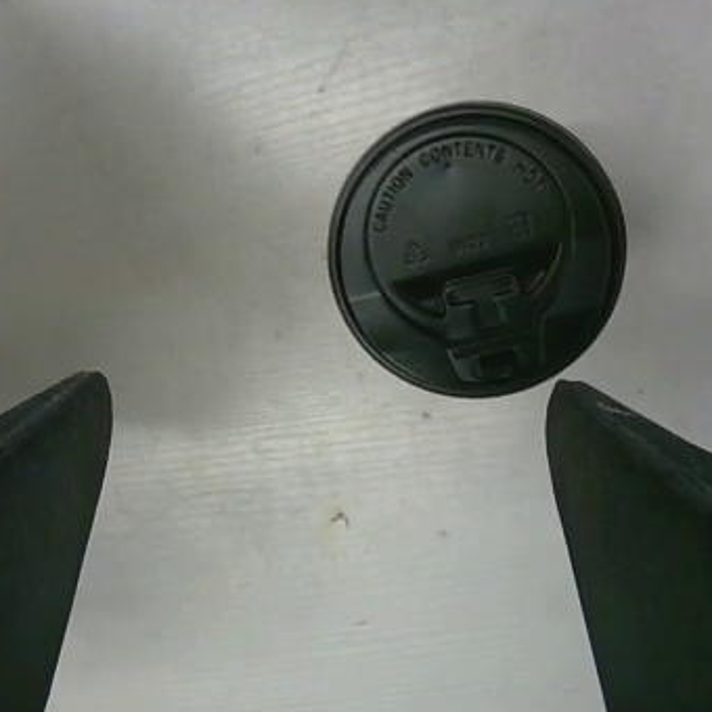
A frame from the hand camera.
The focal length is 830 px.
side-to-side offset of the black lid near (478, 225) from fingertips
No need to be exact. Probably 4 cm right.
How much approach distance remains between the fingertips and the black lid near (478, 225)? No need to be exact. I'd say 9 cm.
